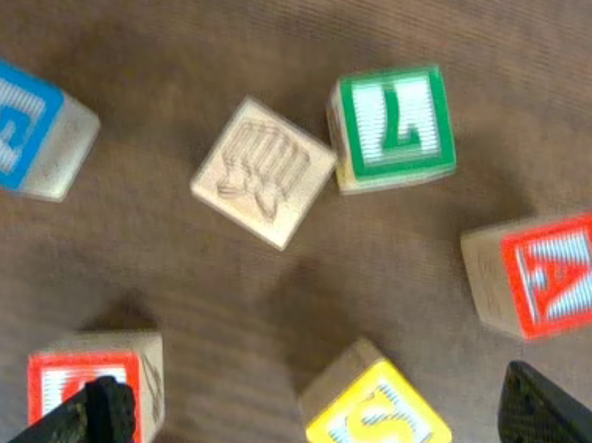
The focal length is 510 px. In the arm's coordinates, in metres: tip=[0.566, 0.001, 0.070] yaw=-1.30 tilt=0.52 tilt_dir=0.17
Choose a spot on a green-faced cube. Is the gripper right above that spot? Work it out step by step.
Green-faced cube: pixel (389, 119)
Where the gripper would land: (283, 335)
Error right in the picture ≈ 0.029 m
Error up in the picture ≈ 0.066 m
Picture right, in the arm's axes = (cos(yaw), sin(yaw)) = (cos(-1.30), sin(-1.30)) = (0.267, -0.964)
Picture up, in the arm's axes = (-sin(yaw), cos(yaw)) = (0.964, 0.267)
Move = error right × picture right + error up × picture up = 0.029 × (0.267, -0.964) + 0.066 × (0.964, 0.267) = (0.071, -0.010) m
Target = tip + move = (0.566, 0.001) + (0.071, -0.010) = (0.637, -0.009) m
Length of the move = √(0.071² + (-0.010)²) = 0.072 m
Lined up (within 0.02 m)? 0.072 ≥ 0.02, so no
